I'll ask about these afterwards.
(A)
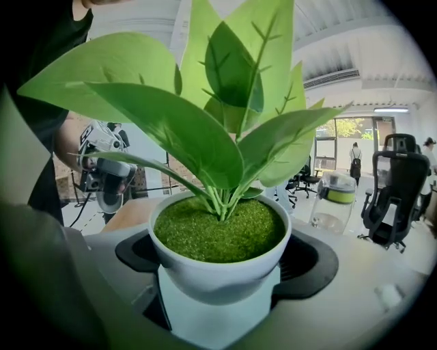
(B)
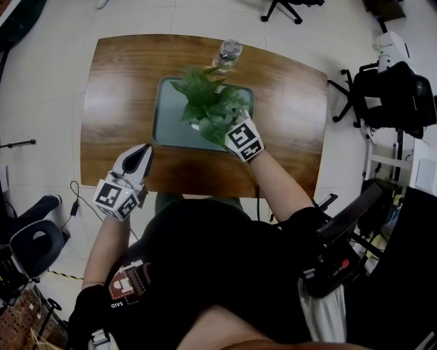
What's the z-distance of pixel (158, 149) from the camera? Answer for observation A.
around 1.64 m
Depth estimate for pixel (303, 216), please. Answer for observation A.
around 1.31 m
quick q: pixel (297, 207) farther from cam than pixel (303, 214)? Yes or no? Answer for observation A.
yes
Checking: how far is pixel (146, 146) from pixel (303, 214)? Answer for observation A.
around 2.93 m
